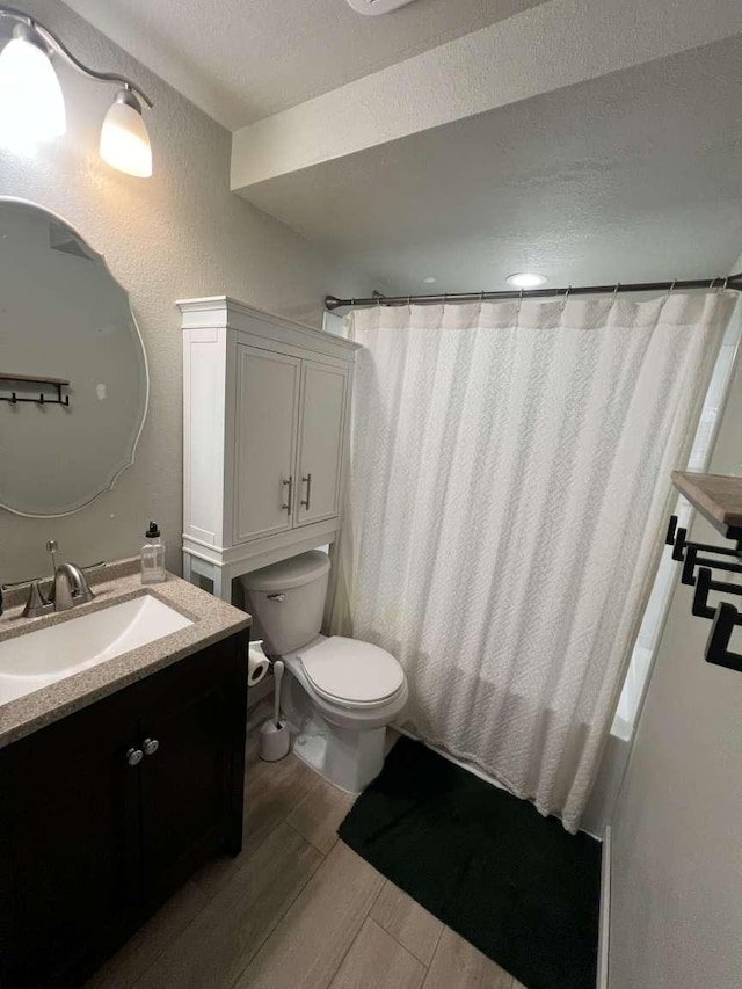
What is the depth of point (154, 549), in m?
1.27
